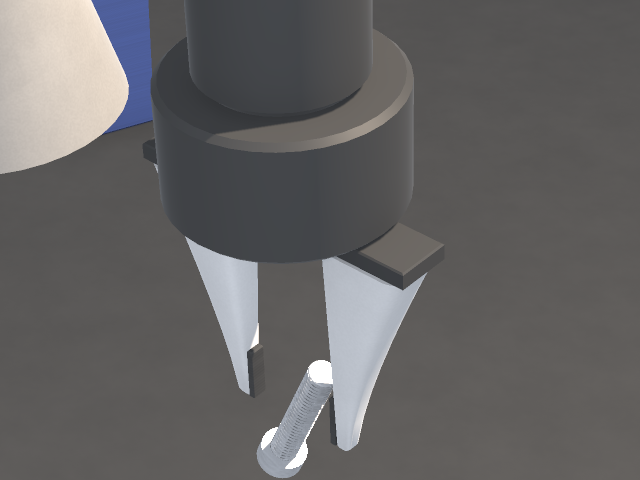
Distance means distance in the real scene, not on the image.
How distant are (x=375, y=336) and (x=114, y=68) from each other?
0.13 meters

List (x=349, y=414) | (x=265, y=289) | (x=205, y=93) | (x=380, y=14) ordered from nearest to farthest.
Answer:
(x=205, y=93)
(x=349, y=414)
(x=265, y=289)
(x=380, y=14)

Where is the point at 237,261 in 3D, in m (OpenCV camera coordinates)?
(-0.025, 0.007, 0.561)

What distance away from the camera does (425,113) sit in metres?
2.24

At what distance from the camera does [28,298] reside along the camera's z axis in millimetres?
1911

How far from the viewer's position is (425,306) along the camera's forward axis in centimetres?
190.2

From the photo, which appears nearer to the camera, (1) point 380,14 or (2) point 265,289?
(2) point 265,289

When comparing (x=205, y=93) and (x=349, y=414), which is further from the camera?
(x=349, y=414)

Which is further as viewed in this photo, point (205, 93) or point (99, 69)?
point (99, 69)

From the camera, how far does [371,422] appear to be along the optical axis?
174.2cm

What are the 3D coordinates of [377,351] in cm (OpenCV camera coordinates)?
(1.7, 3.2, 53.5)

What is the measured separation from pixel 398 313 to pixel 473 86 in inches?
70.85

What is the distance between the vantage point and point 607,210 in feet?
6.76

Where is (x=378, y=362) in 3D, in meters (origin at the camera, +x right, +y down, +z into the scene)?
(0.017, 0.036, 0.543)

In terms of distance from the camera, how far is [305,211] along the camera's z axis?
494 millimetres

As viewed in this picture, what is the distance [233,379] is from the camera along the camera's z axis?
70.74 inches

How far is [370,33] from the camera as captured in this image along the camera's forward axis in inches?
19.51

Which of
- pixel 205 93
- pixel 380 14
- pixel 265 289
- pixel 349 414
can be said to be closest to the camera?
pixel 205 93

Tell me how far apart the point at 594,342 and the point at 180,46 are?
137.4cm

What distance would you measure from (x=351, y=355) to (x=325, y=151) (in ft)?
0.26

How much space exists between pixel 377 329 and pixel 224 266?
6.1 cm

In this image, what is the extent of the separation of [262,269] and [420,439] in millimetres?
322

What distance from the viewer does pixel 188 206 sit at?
50.6 centimetres
